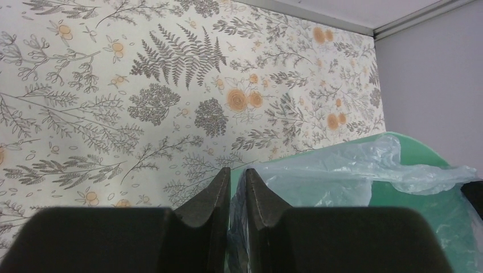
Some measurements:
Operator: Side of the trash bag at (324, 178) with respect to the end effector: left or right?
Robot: right
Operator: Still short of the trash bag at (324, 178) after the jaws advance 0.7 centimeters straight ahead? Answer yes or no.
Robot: yes
